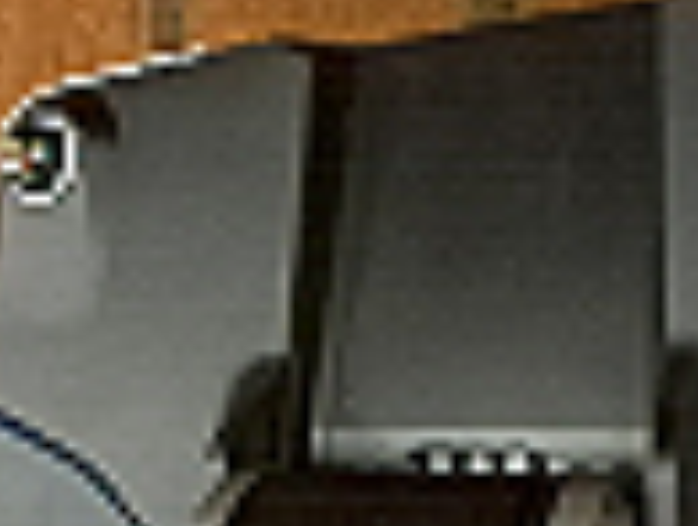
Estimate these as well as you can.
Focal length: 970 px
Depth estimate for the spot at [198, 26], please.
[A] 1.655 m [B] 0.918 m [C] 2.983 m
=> B
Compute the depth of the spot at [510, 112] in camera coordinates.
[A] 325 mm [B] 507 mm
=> B
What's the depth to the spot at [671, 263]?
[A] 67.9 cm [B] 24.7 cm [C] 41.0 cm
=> C
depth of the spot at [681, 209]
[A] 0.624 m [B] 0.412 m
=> B
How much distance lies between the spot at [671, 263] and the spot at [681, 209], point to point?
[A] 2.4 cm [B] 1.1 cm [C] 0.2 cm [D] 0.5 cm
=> A
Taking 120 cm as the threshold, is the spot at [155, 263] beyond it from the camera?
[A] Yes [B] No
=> B
